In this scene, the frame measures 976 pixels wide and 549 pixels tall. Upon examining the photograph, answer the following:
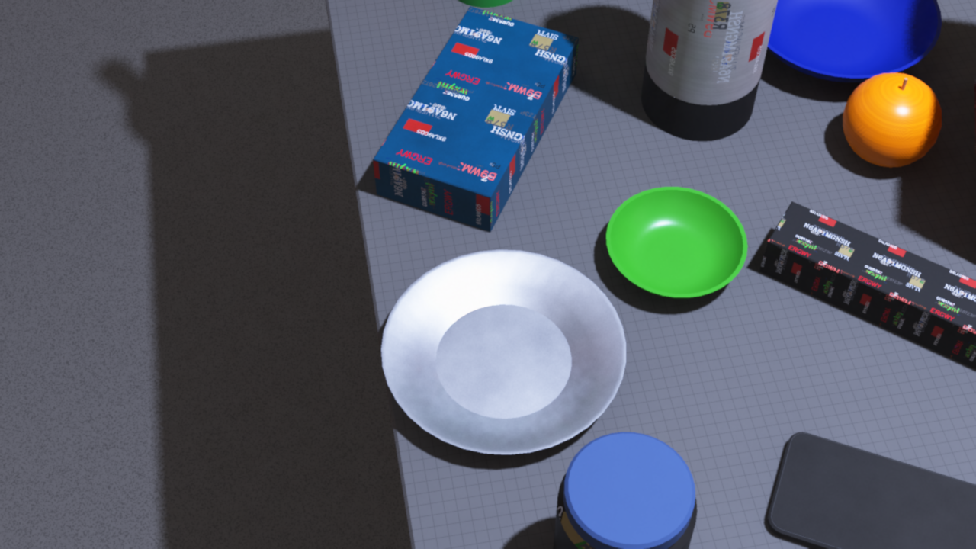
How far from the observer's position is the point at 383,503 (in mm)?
1625

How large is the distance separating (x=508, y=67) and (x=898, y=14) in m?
0.333

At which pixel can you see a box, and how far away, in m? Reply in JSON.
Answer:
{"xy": [476, 118], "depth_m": 0.979}

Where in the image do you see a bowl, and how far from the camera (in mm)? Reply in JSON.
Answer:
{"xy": [853, 36], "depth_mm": 1082}

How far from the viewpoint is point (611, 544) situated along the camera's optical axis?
2.310 ft

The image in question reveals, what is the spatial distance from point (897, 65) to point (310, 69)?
1199 mm

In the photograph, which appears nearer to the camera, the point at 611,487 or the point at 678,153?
the point at 611,487

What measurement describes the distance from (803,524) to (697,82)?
33.3 centimetres

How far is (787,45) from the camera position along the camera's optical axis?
1.076 metres

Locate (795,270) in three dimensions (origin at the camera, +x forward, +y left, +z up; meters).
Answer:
(0.922, -0.213, 0.003)

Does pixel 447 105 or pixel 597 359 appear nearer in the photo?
pixel 597 359

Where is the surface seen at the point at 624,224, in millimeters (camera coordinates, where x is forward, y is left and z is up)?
(953, -98, 36)

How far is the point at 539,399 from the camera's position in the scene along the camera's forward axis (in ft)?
2.880

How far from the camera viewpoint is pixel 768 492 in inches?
33.13

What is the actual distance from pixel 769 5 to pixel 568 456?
34.5 cm

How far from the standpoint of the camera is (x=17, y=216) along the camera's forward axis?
189.6 centimetres

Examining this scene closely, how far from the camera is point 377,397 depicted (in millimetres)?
1715

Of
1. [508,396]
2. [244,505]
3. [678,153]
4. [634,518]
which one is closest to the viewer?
[634,518]

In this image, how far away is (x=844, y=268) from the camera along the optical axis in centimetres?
90.2
